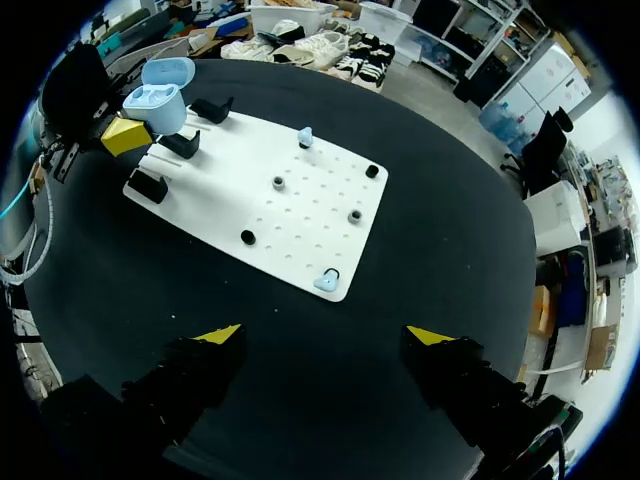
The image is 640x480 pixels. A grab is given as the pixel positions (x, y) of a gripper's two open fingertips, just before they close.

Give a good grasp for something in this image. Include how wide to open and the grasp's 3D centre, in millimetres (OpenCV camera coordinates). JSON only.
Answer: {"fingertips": [[287, 151], [319, 146]], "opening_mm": 34, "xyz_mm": [-22, -108, 203]}

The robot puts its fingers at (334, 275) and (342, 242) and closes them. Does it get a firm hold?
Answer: No

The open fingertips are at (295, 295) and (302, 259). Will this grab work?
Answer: No

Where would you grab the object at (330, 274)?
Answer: [[313, 264], [331, 304]]

